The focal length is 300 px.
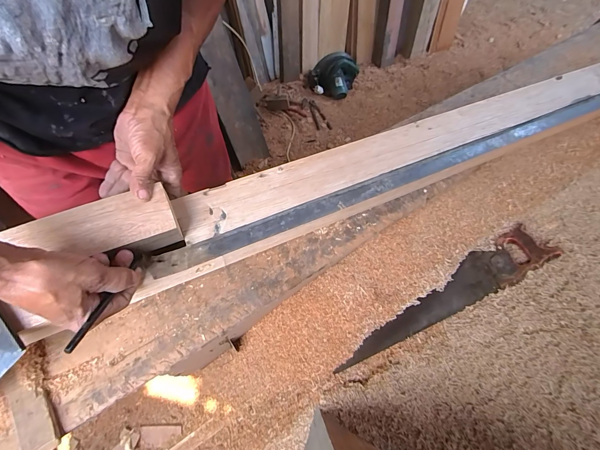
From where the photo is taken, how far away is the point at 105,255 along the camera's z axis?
34.8 centimetres

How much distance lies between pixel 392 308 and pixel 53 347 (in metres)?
0.628

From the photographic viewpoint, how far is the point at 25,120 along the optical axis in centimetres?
38.6

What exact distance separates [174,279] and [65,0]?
1.029ft

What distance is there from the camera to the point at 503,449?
0.454 m

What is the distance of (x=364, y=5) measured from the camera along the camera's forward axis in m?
1.593

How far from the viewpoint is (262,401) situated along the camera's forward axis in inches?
28.02

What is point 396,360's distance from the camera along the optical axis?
0.630 metres

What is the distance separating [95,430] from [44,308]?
0.712m

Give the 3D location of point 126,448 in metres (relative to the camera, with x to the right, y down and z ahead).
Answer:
(-0.417, 0.538, 0.715)

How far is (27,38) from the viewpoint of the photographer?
21.5 centimetres

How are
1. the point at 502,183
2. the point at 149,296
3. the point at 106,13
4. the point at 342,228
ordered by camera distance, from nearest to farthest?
the point at 106,13, the point at 149,296, the point at 342,228, the point at 502,183

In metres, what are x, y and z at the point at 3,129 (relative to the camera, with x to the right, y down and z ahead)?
(-0.400, -0.128, 0.401)

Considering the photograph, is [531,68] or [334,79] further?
[334,79]

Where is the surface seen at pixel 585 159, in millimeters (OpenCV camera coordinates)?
(687, -158, 715)

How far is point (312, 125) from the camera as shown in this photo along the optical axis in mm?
1452

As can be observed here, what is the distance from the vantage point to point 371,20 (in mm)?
1630

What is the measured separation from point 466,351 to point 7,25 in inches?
29.14

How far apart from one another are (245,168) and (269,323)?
0.735 meters

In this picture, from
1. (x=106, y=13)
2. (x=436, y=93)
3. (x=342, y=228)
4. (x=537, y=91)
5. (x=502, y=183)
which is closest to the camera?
(x=106, y=13)

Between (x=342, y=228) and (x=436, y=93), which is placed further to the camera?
(x=436, y=93)

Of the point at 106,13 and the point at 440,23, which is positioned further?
the point at 440,23

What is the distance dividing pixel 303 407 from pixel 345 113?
4.380ft
